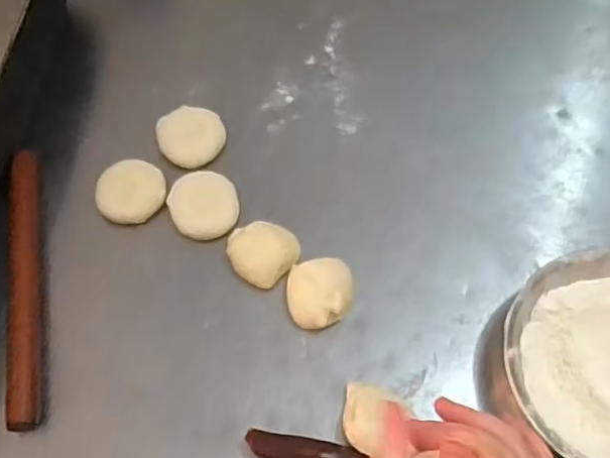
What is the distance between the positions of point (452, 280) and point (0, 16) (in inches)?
22.14

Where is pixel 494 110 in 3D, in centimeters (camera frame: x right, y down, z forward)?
(20.5, -12.8, 70.3)

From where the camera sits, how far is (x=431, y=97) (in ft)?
2.336

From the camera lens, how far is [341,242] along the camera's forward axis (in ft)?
2.038

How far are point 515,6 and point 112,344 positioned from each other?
63.0 cm

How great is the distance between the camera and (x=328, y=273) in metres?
0.578

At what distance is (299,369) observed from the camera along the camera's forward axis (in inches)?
22.26

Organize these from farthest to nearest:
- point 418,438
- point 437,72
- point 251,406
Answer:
point 437,72 → point 251,406 → point 418,438

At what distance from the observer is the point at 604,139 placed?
68.6 centimetres

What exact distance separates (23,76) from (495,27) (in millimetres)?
549

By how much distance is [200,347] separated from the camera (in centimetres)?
57.6

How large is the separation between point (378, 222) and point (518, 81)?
0.845 feet

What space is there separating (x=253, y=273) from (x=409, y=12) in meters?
0.419

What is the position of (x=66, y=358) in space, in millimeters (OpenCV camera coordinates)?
(-214, 116, 579)

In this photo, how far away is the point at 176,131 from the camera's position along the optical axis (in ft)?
2.201

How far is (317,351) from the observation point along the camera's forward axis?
22.53 inches

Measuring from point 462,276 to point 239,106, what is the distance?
298 millimetres

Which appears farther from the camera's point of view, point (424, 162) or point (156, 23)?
point (156, 23)

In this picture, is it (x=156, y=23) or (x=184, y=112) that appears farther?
(x=156, y=23)

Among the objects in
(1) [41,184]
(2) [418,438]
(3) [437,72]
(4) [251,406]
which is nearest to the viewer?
(2) [418,438]

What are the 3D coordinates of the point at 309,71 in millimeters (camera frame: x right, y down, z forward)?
(5, -177, 727)

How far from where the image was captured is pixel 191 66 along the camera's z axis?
74.4 cm
